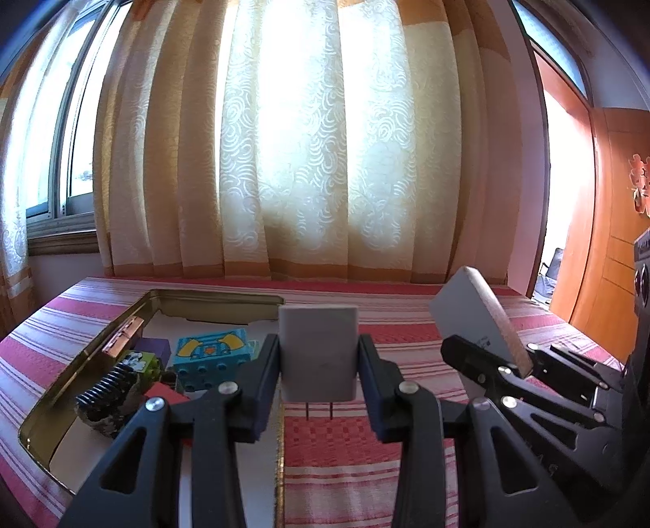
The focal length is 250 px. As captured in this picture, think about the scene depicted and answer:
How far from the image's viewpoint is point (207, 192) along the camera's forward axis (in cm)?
40.7

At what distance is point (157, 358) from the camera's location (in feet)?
0.634

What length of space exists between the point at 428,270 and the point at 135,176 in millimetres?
669

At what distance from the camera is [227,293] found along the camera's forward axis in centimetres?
31.3

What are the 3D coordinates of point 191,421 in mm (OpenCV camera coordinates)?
(-41, 47, 63)

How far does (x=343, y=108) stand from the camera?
0.377 m

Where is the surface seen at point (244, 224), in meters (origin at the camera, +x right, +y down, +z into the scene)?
(-0.135, -0.098, 0.436)

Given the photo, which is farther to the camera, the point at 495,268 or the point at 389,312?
the point at 495,268

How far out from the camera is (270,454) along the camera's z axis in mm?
147

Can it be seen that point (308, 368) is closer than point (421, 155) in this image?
Yes

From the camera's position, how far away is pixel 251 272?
0.484 m

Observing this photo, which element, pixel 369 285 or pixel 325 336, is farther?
pixel 369 285

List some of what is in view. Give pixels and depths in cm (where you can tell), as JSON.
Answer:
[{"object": "wooden door", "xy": [609, 244]}, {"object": "purple block", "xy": [157, 349]}, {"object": "open gold tin", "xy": [211, 303], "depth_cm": 30.7}, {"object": "white plug adapter", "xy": [319, 349], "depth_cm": 10.8}, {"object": "black coil spring", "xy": [108, 392]}, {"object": "blue toy block", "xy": [211, 351], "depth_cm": 17.3}]

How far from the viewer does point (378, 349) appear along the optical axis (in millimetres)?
301

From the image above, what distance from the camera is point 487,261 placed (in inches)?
21.84

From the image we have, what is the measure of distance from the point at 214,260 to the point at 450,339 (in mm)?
446

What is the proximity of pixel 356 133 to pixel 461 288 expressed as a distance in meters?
0.417

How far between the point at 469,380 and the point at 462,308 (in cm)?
4.3
